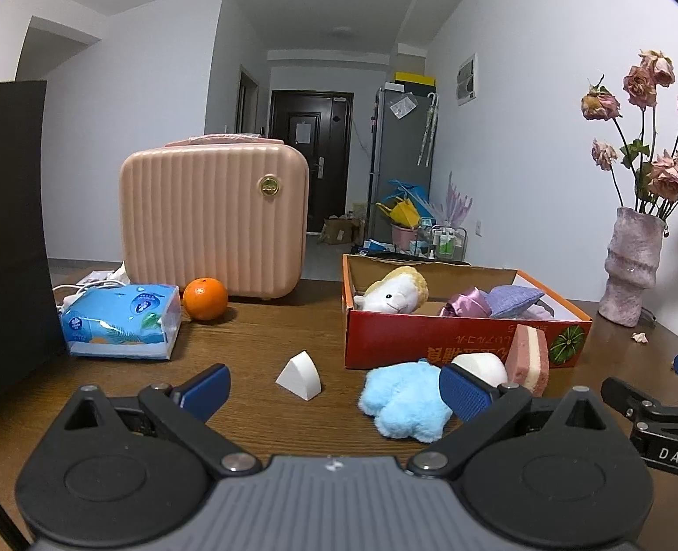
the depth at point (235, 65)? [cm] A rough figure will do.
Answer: 270 cm
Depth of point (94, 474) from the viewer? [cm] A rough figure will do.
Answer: 4 cm
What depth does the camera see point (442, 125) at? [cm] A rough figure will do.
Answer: 252 cm
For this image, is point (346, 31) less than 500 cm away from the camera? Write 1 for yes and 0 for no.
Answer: 1
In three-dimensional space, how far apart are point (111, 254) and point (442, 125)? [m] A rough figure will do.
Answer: 3.26 m
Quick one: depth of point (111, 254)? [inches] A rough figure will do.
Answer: 102 in
